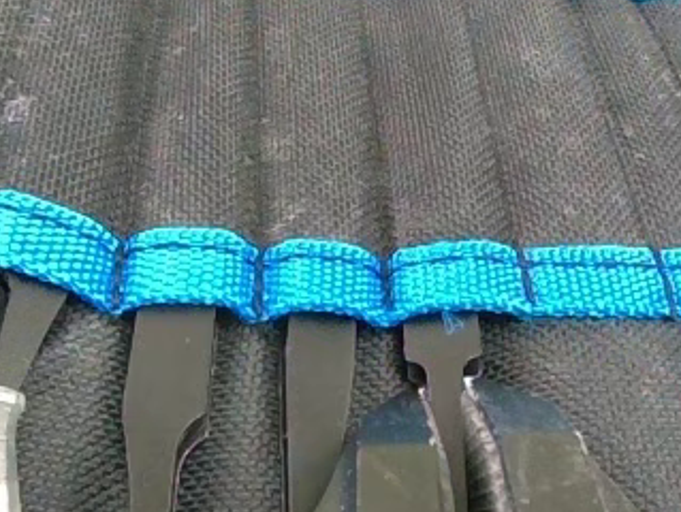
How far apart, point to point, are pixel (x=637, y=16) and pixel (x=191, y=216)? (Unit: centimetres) 10.3 cm
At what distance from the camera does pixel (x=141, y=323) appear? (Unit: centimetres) 10.5 cm
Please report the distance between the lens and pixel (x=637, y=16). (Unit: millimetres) 168 mm
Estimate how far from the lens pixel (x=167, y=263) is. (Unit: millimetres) 110 mm
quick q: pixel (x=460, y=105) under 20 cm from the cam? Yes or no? yes
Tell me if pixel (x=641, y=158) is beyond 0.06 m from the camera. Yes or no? yes
